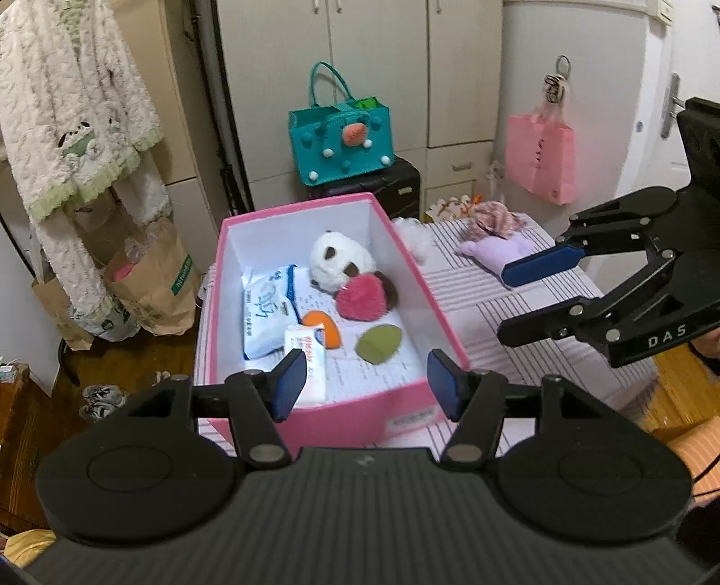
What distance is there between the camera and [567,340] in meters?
0.367

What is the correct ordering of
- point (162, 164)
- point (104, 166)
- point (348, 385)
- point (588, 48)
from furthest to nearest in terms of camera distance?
point (162, 164) → point (588, 48) → point (104, 166) → point (348, 385)

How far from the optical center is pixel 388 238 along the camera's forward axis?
1.274 feet

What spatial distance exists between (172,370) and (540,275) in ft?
4.172

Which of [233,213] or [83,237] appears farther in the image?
[233,213]

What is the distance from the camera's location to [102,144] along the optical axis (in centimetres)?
59.8

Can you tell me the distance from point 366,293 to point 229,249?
0.603 ft

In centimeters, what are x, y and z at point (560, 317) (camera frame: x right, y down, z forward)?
(9.8, 1.9, 14.6)

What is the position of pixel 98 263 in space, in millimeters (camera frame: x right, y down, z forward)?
(-995, -58, 977)

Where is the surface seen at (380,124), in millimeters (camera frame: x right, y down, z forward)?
(51, -440, 893)

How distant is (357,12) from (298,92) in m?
0.329

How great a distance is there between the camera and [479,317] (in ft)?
1.340

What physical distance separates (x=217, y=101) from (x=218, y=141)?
0.554 feet

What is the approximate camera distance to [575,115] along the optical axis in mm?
815

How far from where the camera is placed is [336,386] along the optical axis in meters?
0.343

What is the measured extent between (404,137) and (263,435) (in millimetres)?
1223

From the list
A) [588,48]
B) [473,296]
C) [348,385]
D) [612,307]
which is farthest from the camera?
[588,48]

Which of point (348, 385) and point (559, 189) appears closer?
point (348, 385)

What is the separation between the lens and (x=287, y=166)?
3.485 ft

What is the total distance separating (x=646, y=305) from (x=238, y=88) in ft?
3.460

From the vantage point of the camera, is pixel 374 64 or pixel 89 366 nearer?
pixel 374 64

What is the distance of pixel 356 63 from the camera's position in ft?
3.000

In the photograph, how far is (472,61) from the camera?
1.014 m
